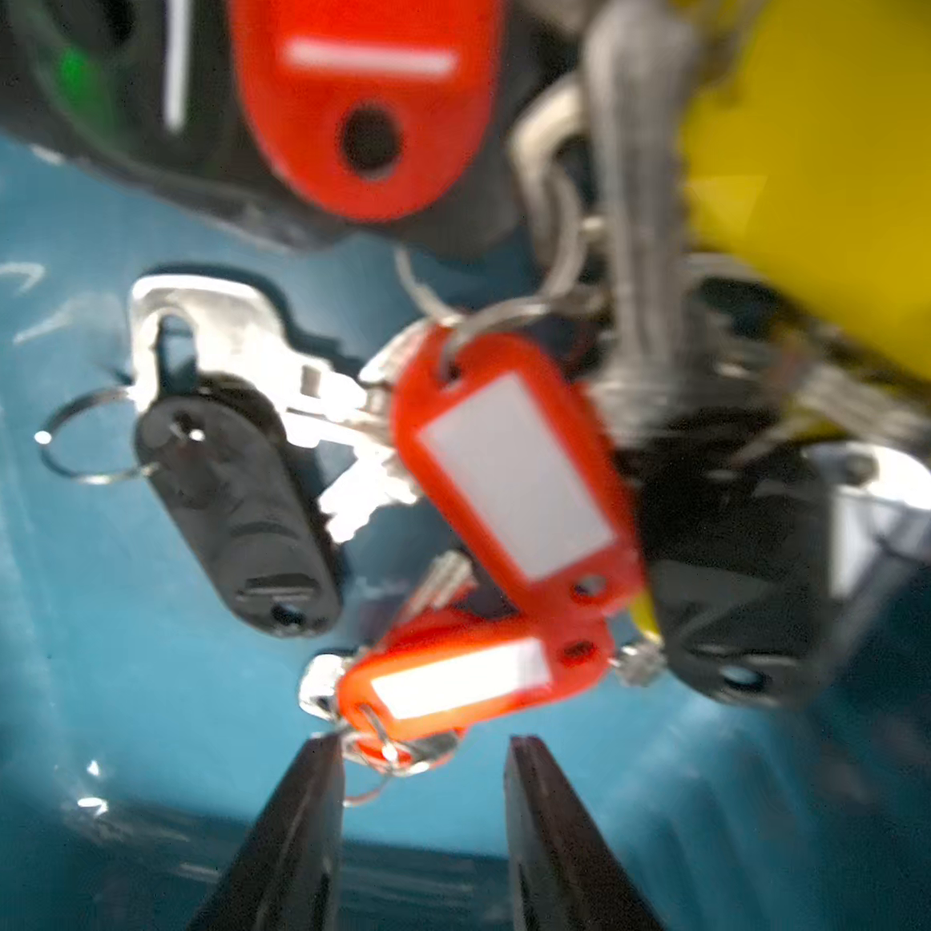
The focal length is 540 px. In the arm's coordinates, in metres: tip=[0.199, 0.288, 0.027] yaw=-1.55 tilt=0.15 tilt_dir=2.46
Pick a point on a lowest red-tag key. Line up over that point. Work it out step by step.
Lowest red-tag key: pixel (459, 676)
Where the gripper would land: (445, 734)
Offset right in the picture ≈ 0.002 m
Offset up in the picture ≈ 0.016 m
Picture right, in the arm's axes = (cos(yaw), sin(yaw)) = (cos(-1.55), sin(-1.55)) = (0.021, -1.000)
Picture up, in the arm's axes = (-sin(yaw), cos(yaw)) = (1.000, 0.021)
Move = offset right · picture right + offset up · picture up = 0.002 · (0.021, -1.000) + 0.016 · (1.000, 0.021) = (0.016, -0.002) m
Goal = tip + move = (0.199, 0.288) + (0.016, -0.002) = (0.215, 0.286) m
Distance to move = √(0.016² + (-0.002)²) = 0.016 m
Already lined up (within 0.02 m)? 0.016 < 0.02, so yes
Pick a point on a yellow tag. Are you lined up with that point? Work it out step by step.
Yellow tag: pixel (900, 177)
Where the gripper would land: (445, 734)
Offset right in the picture ≈ 0.038 m
Offset up in the picture ≈ 0.088 m
Picture right, in the arm's axes = (cos(yaw), sin(yaw)) = (cos(-1.55), sin(-1.55)) = (0.021, -1.000)
Picture up, in the arm's axes = (-sin(yaw), cos(yaw)) = (1.000, 0.021)
Move = offset right · picture right + offset up · picture up = 0.038 · (0.021, -1.000) + 0.088 · (1.000, 0.021) = (0.089, -0.036) m
Goal = tip + move = (0.199, 0.288) + (0.089, -0.036) = (0.288, 0.252) m
Distance to move = √(0.089² + (-0.036)²) = 0.096 m
Lined up (within 0.02 m)? 0.096 ≥ 0.02, so no
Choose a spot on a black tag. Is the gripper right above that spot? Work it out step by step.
Black tag: pixel (242, 510)
Where the gripper would land: (445, 734)
Offset right in the picture ≈ -0.030 m
Offset up in the picture ≈ 0.045 m
Picture right, in the arm's axes = (cos(yaw), sin(yaw)) = (cos(-1.55), sin(-1.55)) = (0.021, -1.000)
Picture up, in the arm's axes = (-sin(yaw), cos(yaw)) = (1.000, 0.021)
Move = offset right · picture right + offset up · picture up = -0.030 · (0.021, -1.000) + 0.045 · (1.000, 0.021) = (0.044, 0.031) m
Goal = tip + move = (0.199, 0.288) + (0.044, 0.031) = (0.243, 0.319) m
Distance to move = √(0.044² + 0.031²) = 0.054 m
Lined up (within 0.02 m)? 0.054 ≥ 0.02, so no
